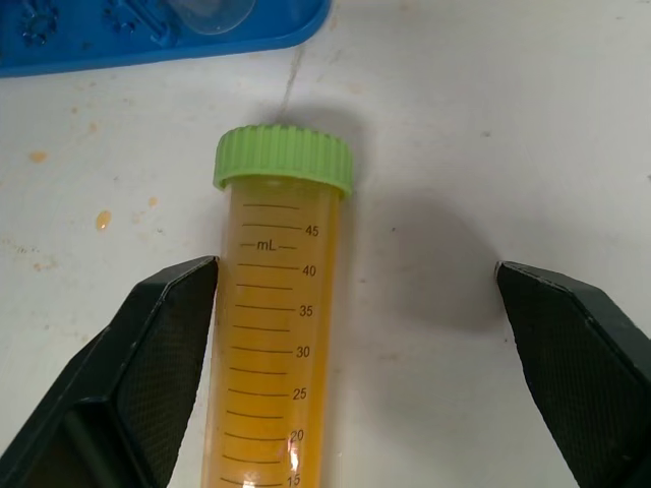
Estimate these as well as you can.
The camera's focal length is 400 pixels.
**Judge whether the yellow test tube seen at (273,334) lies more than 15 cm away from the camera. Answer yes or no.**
No

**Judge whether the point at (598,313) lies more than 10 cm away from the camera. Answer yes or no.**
No

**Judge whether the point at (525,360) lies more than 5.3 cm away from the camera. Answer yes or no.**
Yes

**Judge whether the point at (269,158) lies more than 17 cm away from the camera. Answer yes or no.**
No

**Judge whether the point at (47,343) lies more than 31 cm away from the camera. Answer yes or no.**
No

